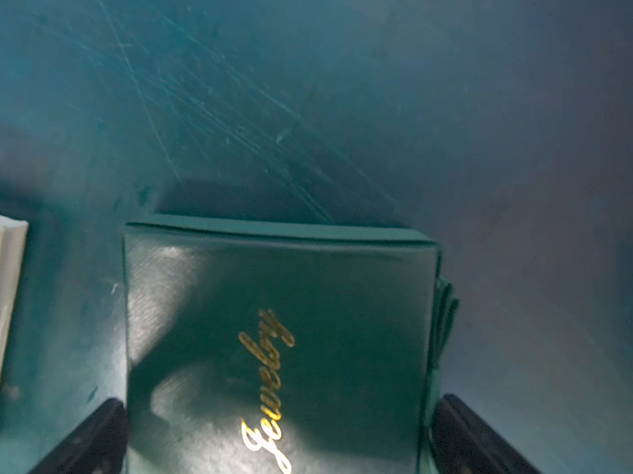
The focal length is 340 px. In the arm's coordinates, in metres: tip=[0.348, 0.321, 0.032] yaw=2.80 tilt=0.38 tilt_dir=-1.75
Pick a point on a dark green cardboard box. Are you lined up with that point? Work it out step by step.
Dark green cardboard box: at (280, 319)
Where the gripper would land: (288, 431)
Offset right in the picture ≈ -0.003 m
Offset up in the picture ≈ 0.034 m
Picture right, in the arm's axes = (cos(yaw), sin(yaw)) = (cos(2.80), sin(2.80)) = (-0.942, 0.335)
Picture up, in the arm's axes = (-sin(yaw), cos(yaw)) = (-0.335, -0.942)
Move = offset right * picture right + offset up * picture up = -0.003 * (-0.942, 0.335) + 0.034 * (-0.335, -0.942) = (-0.009, -0.033) m
Target = tip + move = (0.348, 0.321) + (-0.009, -0.033) = (0.339, 0.288) m
Length of the move = sqrt((-0.009)^2 + (-0.033)^2) = 0.034 m
Lined up (within 0.02 m)? 0.034 >= 0.02, so no
